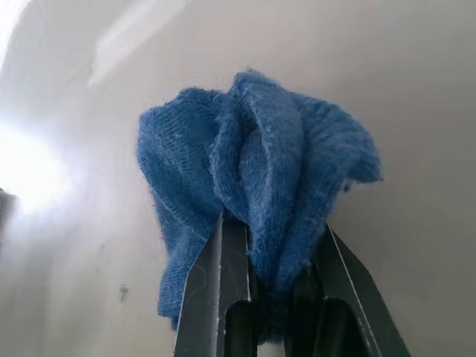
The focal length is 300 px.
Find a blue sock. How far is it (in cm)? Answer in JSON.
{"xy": [253, 187], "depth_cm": 7.0}
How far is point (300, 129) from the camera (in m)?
0.067
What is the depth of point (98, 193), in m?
0.216
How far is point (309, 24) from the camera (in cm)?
12.9
